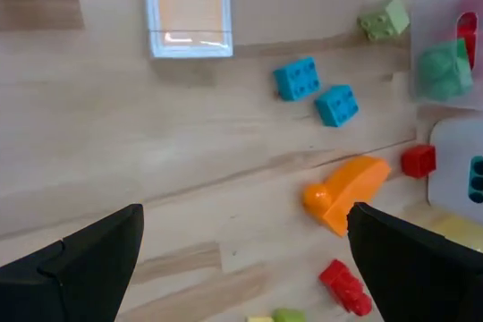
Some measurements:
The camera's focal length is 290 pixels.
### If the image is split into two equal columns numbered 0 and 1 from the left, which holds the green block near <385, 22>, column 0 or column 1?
column 1

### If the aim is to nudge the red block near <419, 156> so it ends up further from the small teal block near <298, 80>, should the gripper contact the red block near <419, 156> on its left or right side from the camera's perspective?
left

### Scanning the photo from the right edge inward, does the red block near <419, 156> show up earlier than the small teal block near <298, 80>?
yes

